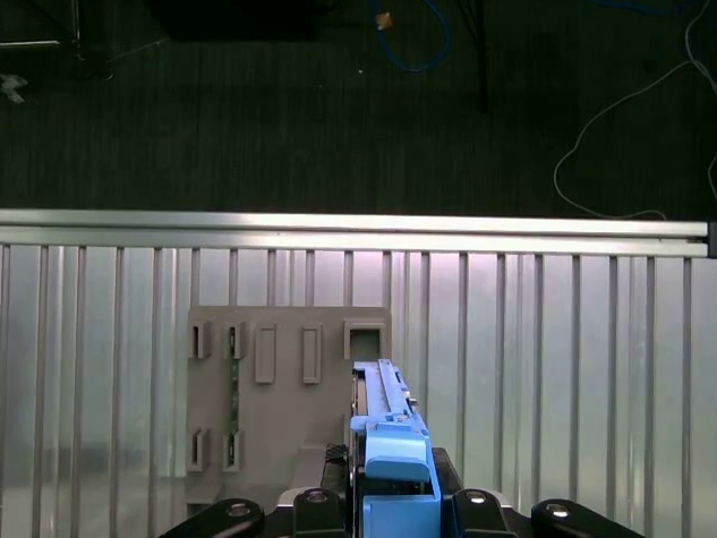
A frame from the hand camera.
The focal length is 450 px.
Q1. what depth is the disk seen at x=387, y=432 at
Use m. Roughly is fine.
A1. I'd say 0.12 meters.

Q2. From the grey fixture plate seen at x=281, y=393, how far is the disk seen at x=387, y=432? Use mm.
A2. 344 millimeters or so.

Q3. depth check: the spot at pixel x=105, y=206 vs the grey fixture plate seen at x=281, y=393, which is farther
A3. That would be the spot at pixel x=105, y=206.

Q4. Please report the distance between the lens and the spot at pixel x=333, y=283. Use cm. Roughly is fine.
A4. That's 46 centimeters.

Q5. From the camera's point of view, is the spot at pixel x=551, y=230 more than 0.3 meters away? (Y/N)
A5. Y

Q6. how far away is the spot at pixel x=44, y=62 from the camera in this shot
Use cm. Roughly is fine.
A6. I'd estimate 130 centimeters.

